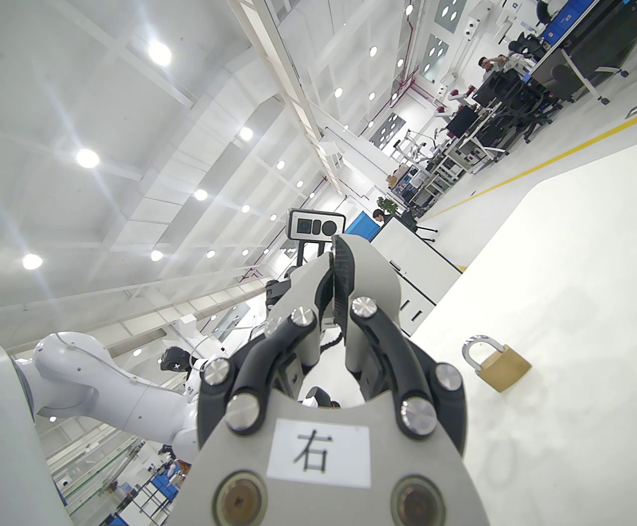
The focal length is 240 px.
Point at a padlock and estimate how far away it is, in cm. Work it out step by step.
Position in the image: (495, 362)
Endpoints: (467, 339), (517, 381)
Size in pixels = √((517 - 467)² + (381 - 339)²) = 65 px
Physical size ≈ 6.4 cm
Depth = focal length · physical size / size in pixels = 240 · 6.4 / 65 = 23.6 cm
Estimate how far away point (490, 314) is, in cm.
34.1
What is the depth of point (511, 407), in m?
0.214
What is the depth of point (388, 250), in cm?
203.7
